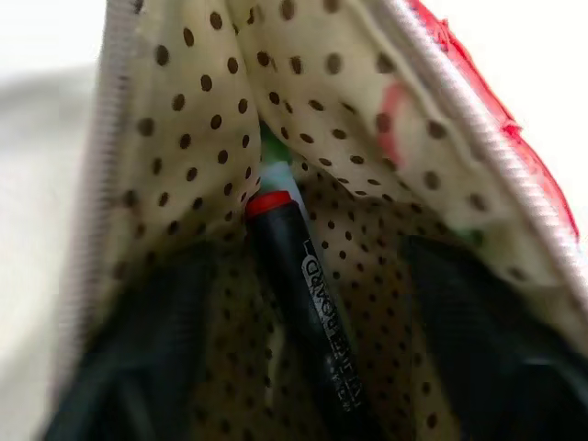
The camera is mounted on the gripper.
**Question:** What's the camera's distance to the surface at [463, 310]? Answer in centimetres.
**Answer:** 7.0 centimetres or so.

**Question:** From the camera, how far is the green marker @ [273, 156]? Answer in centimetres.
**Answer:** Maybe 12.5 centimetres.

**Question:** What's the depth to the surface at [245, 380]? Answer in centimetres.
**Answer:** About 11.1 centimetres.

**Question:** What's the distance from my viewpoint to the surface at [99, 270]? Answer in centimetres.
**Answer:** Roughly 6.1 centimetres.

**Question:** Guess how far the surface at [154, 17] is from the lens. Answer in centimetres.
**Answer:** Around 6.1 centimetres.

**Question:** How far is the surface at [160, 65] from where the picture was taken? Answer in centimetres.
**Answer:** It's 6.5 centimetres away.

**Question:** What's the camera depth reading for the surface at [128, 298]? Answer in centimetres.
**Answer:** Around 6.7 centimetres.

